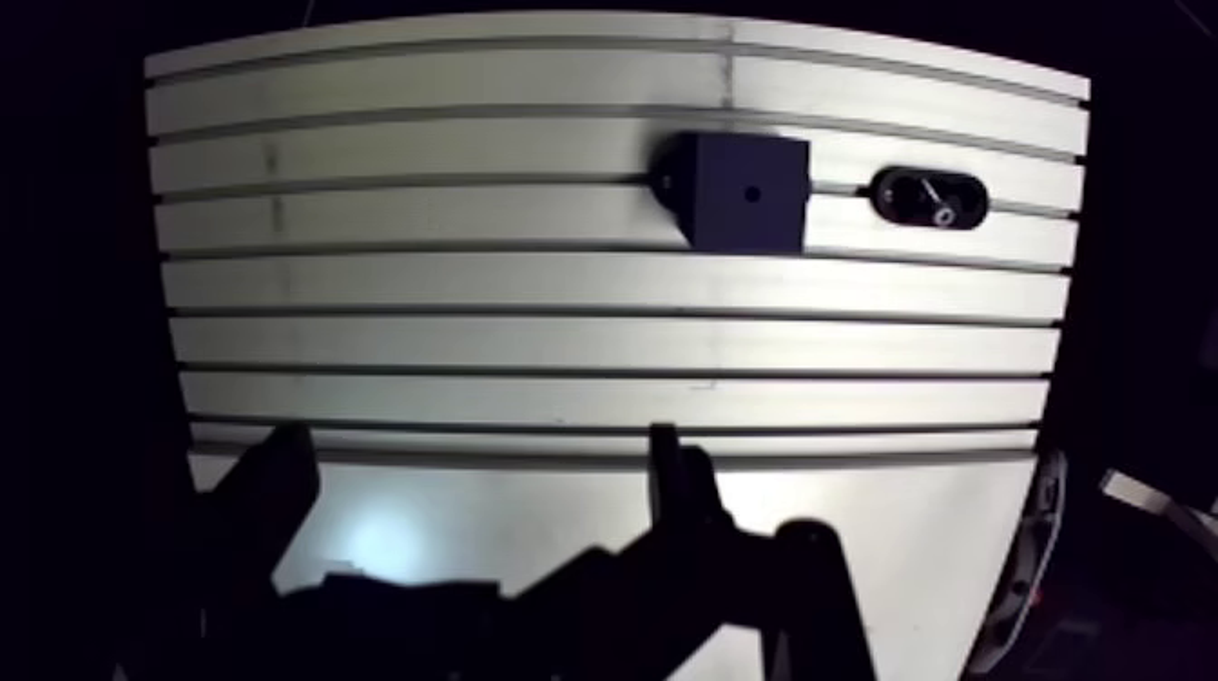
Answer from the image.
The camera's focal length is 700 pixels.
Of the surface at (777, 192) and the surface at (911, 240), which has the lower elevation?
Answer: surface at (911, 240)
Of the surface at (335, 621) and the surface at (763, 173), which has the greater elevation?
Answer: surface at (335, 621)
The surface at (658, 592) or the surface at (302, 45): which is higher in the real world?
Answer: surface at (658, 592)
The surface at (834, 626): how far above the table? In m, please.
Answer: 0.432
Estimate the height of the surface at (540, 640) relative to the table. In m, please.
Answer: 0.438
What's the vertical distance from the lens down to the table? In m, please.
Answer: 0.507
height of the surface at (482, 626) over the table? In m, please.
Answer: 0.436
